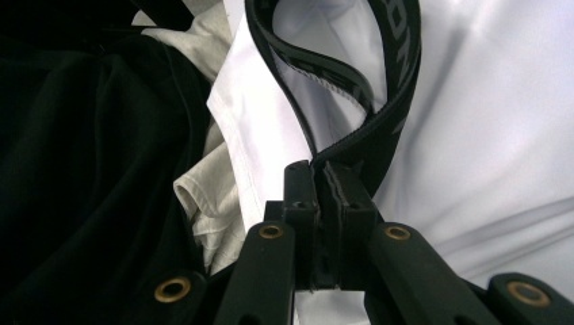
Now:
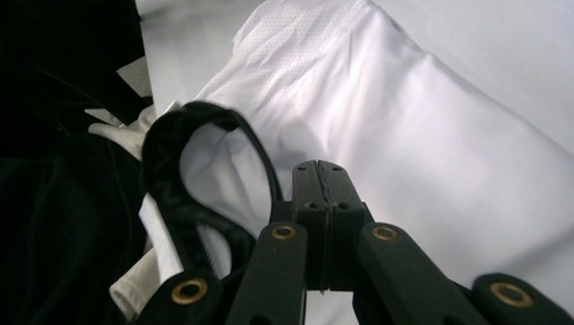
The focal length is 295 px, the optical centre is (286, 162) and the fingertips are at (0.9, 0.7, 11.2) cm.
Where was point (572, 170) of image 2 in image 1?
out of view
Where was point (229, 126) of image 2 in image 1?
out of view
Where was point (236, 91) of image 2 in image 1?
out of view
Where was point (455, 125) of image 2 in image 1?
out of view
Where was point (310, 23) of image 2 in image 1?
out of view
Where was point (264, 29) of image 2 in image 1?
out of view
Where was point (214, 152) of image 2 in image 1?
[310, 16]
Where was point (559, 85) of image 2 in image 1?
out of view
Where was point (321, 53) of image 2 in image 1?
out of view
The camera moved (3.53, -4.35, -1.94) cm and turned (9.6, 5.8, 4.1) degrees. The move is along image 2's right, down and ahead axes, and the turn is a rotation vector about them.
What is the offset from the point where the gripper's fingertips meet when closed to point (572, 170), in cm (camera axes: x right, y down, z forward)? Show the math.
Same point in image 1: out of view, so can't triangulate
Depth by eye ≈ 11.9 cm
Right of the camera = (x − centre x) × depth / focal length = (572 − 286) × 11.9 / 295 = 11.5 cm
Down from the camera = (y − centre y) × depth / focal length = (170 − 162) × 11.9 / 295 = 0.3 cm
From the fingertips = (right, down, depth) − fingertips = (11.5, 0.3, 11.9) − (0.9, 0.7, 11.2) = (10.6, -0.4, 0.7) cm
Between the fingers? no
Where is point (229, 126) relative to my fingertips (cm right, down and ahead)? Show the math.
Same point in image 1: out of view, so can't triangulate
Depth by eye ≈ 19.7 cm
Right of the camera = (x − centre x) × depth / focal length = (229 − 286) × 19.7 / 295 = -3.8 cm
Down from the camera = (y − centre y) × depth / focal length = (126 − 162) × 19.7 / 295 = -2.4 cm
From the fingertips = (right, down, depth) − fingertips = (-3.8, -2.4, 19.7) − (0.9, 0.7, 11.2) = (-4.7, -3.1, 8.5) cm
Between the fingers? no
